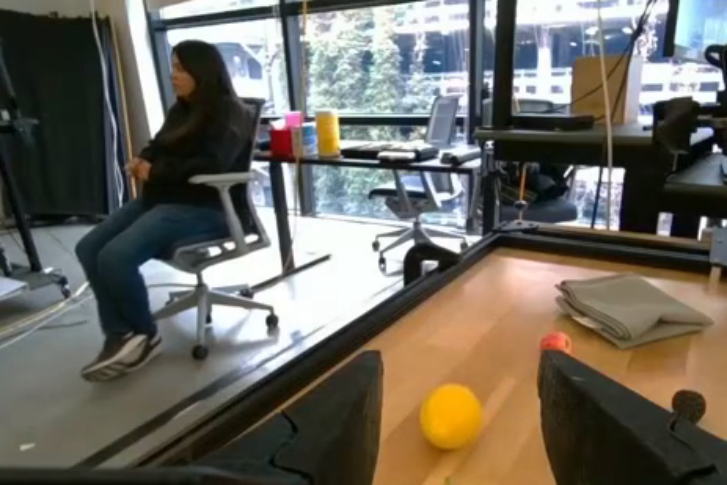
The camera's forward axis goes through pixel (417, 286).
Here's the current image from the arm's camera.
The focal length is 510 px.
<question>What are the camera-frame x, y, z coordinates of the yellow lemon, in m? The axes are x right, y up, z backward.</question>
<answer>(0.025, -0.085, -0.353)</answer>
